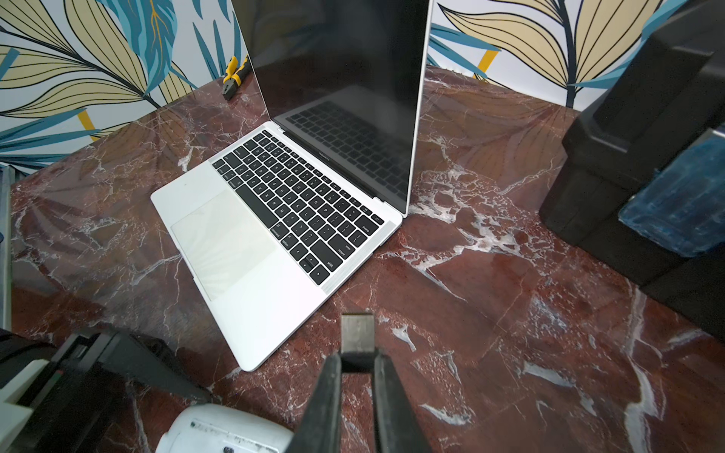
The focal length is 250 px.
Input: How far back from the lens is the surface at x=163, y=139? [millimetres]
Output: Around 475 millimetres.
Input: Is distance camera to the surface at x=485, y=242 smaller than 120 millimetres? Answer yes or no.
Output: No.
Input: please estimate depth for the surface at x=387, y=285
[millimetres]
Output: Around 262 millimetres.
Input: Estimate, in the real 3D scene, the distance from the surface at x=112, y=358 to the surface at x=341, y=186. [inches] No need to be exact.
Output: Around 10 inches.
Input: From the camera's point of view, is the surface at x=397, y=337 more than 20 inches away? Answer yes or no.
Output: No.
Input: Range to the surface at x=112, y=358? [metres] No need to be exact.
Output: Around 0.18 metres.
